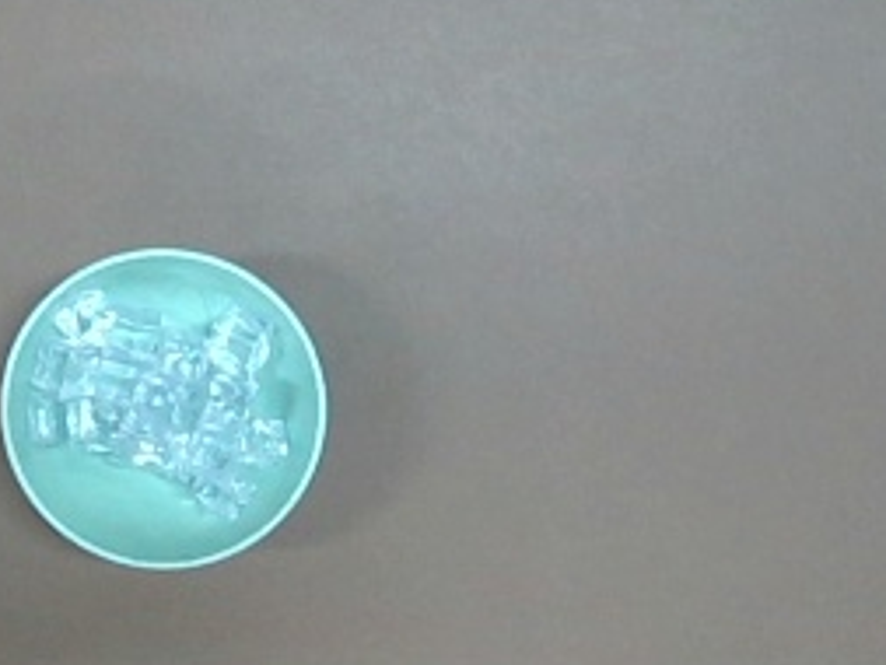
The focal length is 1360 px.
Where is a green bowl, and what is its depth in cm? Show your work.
Pixel: (138, 519)
Opposite edges: (1, 409), (323, 409)
Apparent size = 323 − 1 = 322 px
Actual size ≈ 13.6 cm
Distance from the camera = focal length × actual size / apparent size = 1360 × 13.6 / 322 = 57.4 cm
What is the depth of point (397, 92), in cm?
60.2
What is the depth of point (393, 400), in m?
0.620
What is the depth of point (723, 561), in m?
0.641
